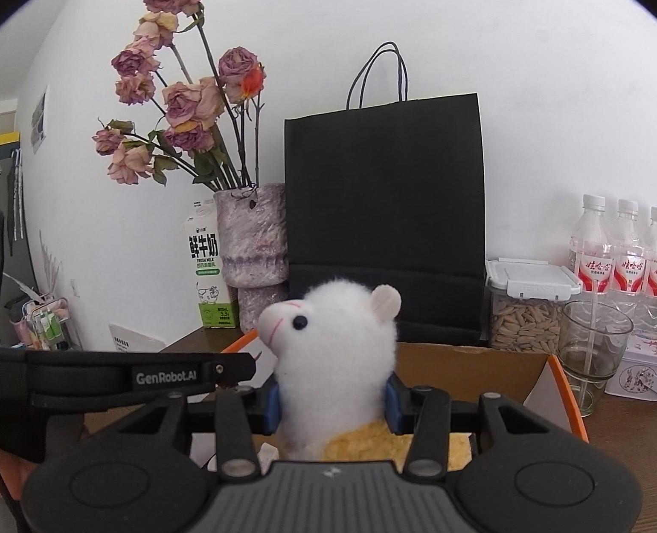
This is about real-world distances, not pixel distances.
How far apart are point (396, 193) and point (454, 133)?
96 millimetres

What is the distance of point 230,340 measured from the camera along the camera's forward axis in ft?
1.629

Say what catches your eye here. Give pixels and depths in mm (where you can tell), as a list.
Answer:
- seed jar (529, 308): 297 mm
- white plush alpaca (332, 333): 120 mm
- tin (640, 372)
- glass (593, 350)
- box (469, 367): 279 mm

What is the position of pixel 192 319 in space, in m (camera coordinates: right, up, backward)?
(-0.342, -0.128, -0.738)

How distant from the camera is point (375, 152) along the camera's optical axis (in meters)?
0.346

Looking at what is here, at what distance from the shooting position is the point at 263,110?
50.3 cm

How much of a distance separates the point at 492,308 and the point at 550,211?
0.176 meters

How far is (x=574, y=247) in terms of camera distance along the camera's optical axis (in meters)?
0.314

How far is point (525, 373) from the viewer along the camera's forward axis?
25.5cm

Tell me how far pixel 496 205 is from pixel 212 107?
1.285 ft

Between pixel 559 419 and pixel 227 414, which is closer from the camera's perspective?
pixel 227 414

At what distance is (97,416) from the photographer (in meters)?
0.292

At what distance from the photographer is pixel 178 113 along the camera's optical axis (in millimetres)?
327

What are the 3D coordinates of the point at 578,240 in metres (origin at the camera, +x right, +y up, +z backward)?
(0.311, 0.042, -0.306)

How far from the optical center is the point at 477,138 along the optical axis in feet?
0.906

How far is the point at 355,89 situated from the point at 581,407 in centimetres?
51.0

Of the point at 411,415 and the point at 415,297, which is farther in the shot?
the point at 415,297
